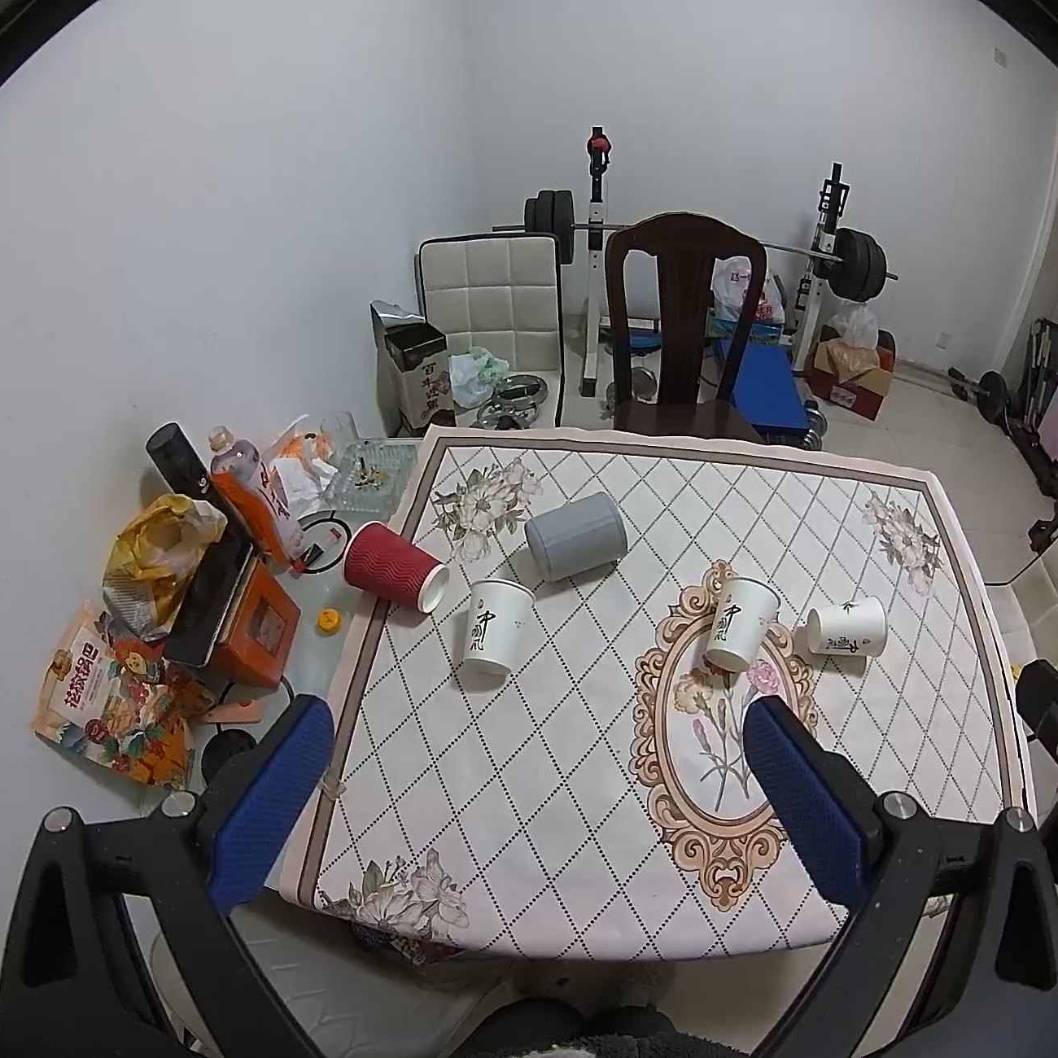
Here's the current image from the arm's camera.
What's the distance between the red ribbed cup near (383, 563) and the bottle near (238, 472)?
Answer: 216 mm
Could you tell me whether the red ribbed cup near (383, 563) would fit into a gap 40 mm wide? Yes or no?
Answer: no
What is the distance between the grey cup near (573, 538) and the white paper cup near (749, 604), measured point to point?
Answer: 211 mm
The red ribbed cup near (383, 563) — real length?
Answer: 127 mm
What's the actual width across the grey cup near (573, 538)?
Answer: 78 mm
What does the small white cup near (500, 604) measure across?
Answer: 57 mm
